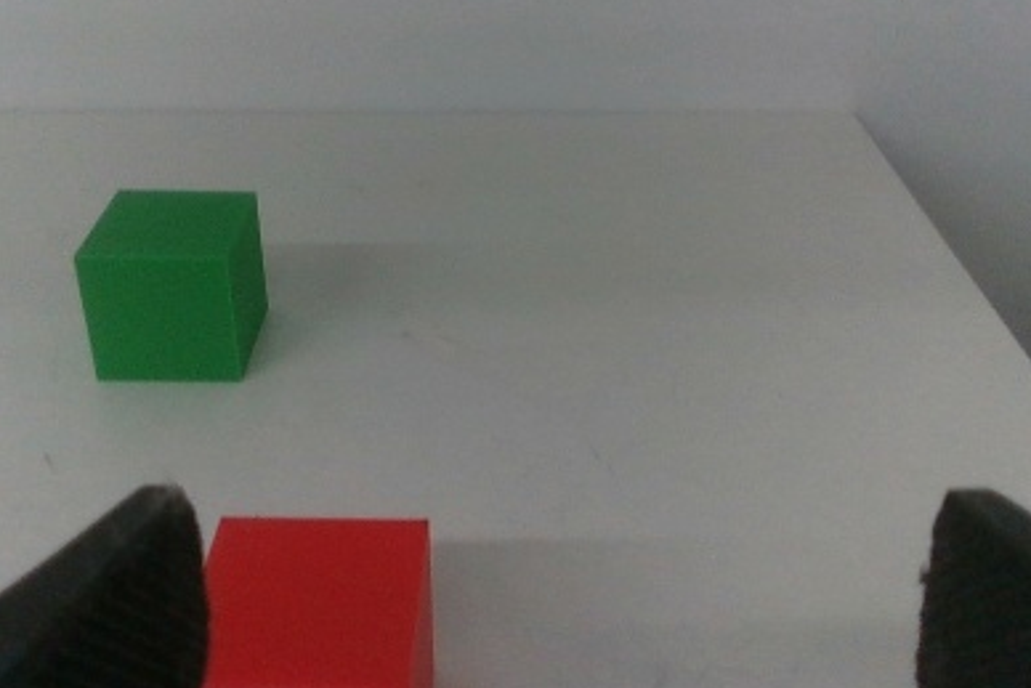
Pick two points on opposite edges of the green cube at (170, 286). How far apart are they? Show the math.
Actual size ≈ 6.7 cm
Edges: (170, 192), (170, 378)
Size in pixels = 378 − 192 = 186 px
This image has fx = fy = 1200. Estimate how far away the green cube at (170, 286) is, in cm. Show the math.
Depth = focal length × actual size ÷ size in pixels = 1200 × 6.7 ÷ 186 = 43.2 cm
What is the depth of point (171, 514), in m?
0.107
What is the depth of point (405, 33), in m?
0.618
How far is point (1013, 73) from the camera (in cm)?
63.2
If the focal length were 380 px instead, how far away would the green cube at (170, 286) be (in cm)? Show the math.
Depth = focal length × actual size ÷ size in pixels = 380 × 6.7 ÷ 186 = 13.7 cm
